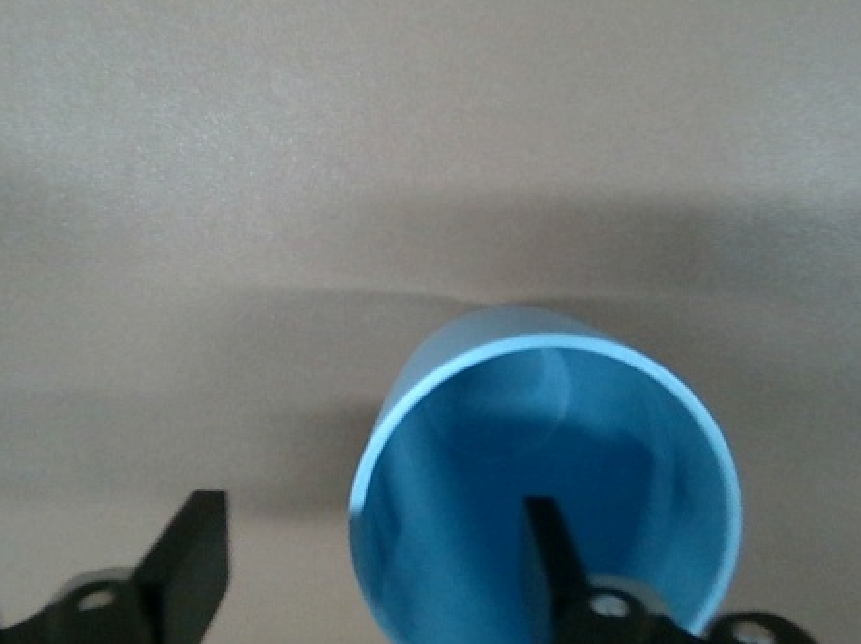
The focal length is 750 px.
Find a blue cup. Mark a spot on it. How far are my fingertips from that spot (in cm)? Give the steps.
Where the fingertips would meet: pixel (373, 556), depth: about 16.4 cm
Blue cup: pixel (519, 401), depth: about 25.3 cm
Forward = object depth - fingertip depth = 25.3 - 16.4 = 8.9 cm
Right of the fingertips: about 4.4 cm
Down from the fingertips: about -1.9 cm
Total distance = sqrt(forward^2 + right^2 + down^2) = sqrt(8.9^2 + 4.4^2 + (-1.9)^2) = 10.1 cm
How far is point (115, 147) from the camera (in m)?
0.244
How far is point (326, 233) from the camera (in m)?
0.247
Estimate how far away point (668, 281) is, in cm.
24.8
